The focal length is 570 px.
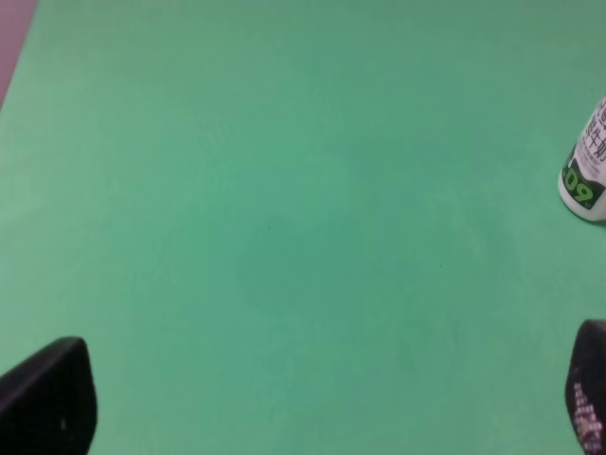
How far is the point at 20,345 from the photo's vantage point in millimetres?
363

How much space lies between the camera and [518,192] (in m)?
0.416

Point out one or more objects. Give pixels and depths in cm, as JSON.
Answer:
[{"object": "stout bottle", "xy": [587, 175], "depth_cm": 37.4}]

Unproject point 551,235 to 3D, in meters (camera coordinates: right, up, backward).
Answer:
(0.167, -0.003, -0.397)

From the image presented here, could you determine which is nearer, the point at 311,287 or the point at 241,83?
the point at 311,287

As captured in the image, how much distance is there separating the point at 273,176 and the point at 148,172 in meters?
0.094

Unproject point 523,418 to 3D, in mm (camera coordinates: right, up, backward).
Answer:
(43, -37, -116)

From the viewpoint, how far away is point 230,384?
34.8 centimetres

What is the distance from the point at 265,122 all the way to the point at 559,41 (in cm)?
26.3

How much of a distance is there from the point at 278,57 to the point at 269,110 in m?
0.062

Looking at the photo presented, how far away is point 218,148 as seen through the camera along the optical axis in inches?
17.44

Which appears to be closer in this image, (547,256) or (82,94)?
(547,256)

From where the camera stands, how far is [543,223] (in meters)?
0.402

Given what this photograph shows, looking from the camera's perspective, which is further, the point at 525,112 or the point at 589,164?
the point at 525,112

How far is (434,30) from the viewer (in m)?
0.508

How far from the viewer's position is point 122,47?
1.649 feet

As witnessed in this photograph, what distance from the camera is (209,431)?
33.4 cm

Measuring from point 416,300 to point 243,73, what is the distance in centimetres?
24.4
